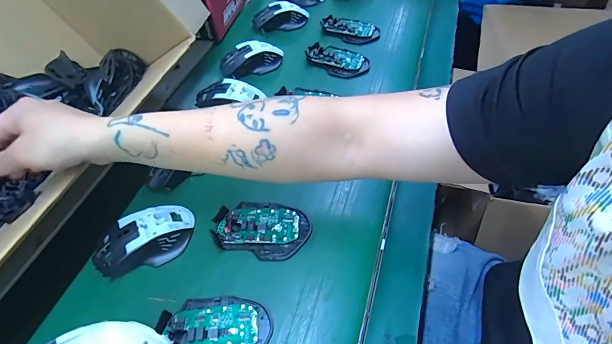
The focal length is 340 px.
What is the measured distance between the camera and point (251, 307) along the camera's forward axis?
359 millimetres

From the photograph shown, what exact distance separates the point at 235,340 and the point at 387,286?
0.172 meters

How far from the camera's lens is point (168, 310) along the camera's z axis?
37.0 centimetres

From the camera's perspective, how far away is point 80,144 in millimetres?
304

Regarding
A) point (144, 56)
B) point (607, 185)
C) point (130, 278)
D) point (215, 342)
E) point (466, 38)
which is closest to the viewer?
point (607, 185)

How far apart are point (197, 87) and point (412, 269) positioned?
0.563 meters

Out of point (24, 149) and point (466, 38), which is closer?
point (24, 149)

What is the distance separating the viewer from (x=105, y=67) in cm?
49.7

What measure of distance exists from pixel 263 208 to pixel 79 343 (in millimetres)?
226

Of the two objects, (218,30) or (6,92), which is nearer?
(6,92)

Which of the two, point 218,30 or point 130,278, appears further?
point 218,30

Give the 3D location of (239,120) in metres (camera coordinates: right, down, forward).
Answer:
(-0.061, -0.047, 0.314)

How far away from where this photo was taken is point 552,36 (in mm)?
791

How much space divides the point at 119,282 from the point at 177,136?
0.650 feet

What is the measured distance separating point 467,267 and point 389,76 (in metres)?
0.339

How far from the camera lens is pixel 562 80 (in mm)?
218

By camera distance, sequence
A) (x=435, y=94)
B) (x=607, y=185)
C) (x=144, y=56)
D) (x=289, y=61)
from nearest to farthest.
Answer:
(x=607, y=185) < (x=435, y=94) < (x=144, y=56) < (x=289, y=61)

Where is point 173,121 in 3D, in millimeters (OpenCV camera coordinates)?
(-123, -47, 318)

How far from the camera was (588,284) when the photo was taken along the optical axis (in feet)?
0.757

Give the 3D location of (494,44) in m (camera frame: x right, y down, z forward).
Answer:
(0.454, -0.307, 0.820)

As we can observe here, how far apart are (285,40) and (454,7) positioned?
36.0cm

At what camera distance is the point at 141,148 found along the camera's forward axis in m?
0.316

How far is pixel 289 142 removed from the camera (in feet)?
1.027
